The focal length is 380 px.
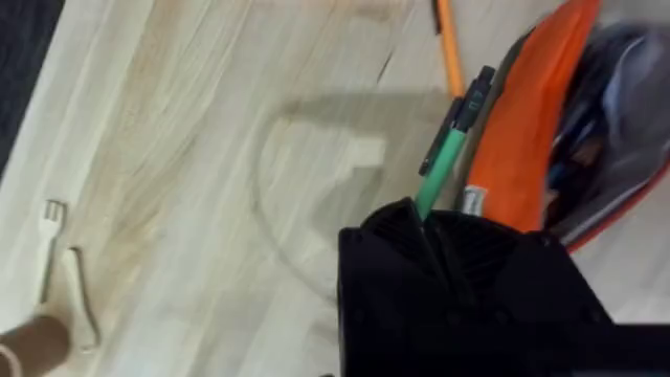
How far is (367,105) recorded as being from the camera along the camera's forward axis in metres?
0.35

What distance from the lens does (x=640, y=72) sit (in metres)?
0.27

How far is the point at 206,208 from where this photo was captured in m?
0.38

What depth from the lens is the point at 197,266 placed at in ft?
1.25

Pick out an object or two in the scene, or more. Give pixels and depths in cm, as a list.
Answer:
- wooden fork (47, 241): 39.7 cm

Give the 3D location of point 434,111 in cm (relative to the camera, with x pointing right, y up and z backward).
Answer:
(9.2, 7.3, -34.2)

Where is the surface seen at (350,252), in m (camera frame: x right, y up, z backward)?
(0.007, -0.024, -0.152)

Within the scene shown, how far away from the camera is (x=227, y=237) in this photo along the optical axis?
0.38m

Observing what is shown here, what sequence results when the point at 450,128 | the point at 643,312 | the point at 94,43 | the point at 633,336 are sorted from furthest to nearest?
the point at 94,43 → the point at 643,312 → the point at 450,128 → the point at 633,336

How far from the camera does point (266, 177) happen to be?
0.37 metres

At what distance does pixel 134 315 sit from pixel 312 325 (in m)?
0.19

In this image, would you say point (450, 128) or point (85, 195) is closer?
point (450, 128)

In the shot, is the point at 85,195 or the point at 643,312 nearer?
the point at 643,312

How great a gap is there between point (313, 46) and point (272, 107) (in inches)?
2.64

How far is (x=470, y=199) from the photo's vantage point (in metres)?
0.30

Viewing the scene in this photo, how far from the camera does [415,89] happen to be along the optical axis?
0.34 m

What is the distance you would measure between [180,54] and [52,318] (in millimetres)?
307

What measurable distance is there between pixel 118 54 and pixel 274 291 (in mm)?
278
